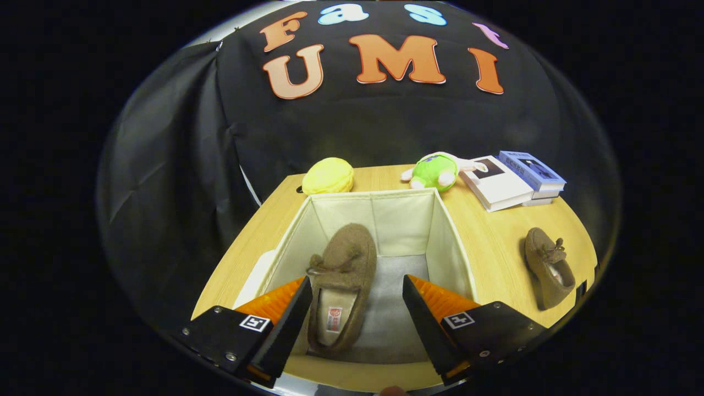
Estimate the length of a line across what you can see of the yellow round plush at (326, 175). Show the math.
Real size ≈ 16.3 cm
Opposite edges: (303, 177), (354, 173)
Size in the image = sqrt((354 - 303)^2 + (177 - 173)^2) = 51 px
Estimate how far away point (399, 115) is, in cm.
64.2
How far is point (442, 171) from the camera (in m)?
0.429
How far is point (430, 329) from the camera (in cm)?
7.0
